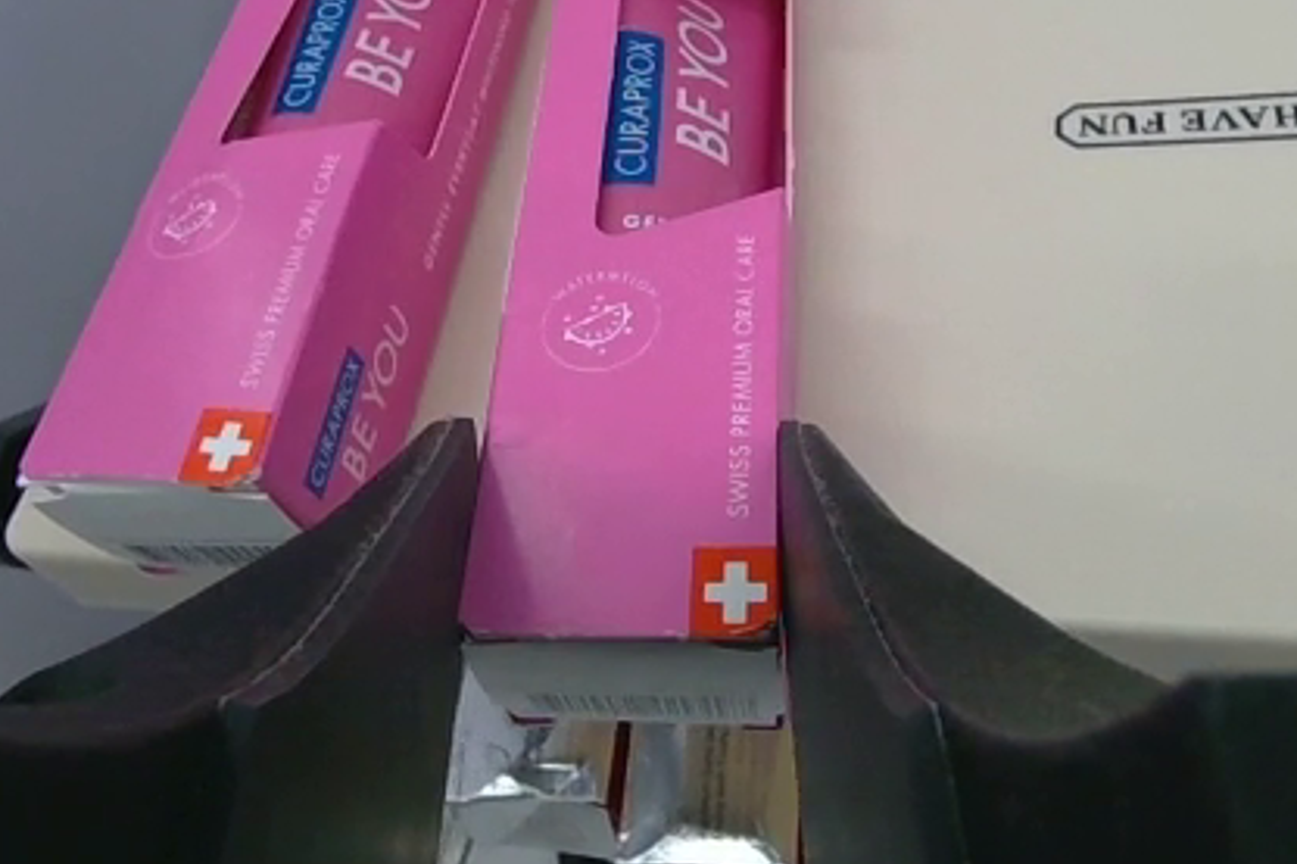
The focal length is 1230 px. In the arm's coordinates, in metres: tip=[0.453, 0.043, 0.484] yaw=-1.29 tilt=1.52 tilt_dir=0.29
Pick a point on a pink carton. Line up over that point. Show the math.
Pink carton: pixel (244, 375)
Going straight down, the gripper lands at: (632, 449)
Gap right in the image ≈ -0.052 m
Gap up in the image ≈ 0.014 m
Image right, in the arm's axes = (cos(yaw), sin(yaw)) = (cos(-1.29), sin(-1.29)) = (0.277, -0.961)
Image up, in the arm's axes = (-sin(yaw), cos(yaw)) = (0.961, 0.277)
Move = gap right × image right + gap up × image up = -0.052 × (0.277, -0.961) + 0.014 × (0.961, 0.277) = (-0.001, 0.054) m
Target = tip + move = (0.453, 0.043) + (-0.001, 0.054) = (0.452, 0.097) m
Distance to move = √((-0.001)² + 0.054²) = 0.054 m
Already lined up (within 0.02 m)? 0.054 ≥ 0.02, so no
